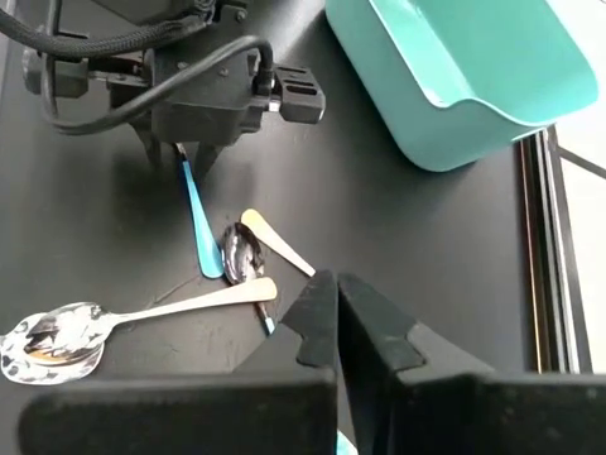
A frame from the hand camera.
Operator: The orange handle at (78, 331) is it farther from camera than point (553, 273)?
Robot: No.
Operator: Point (99, 152) is it farther from camera than point (539, 263)?
Robot: No.
Operator: Point (356, 133) is it farther from camera than point (552, 188)?
Robot: No.
Operator: Point (457, 306) is it farther from camera than point (30, 169)?
Robot: Yes.
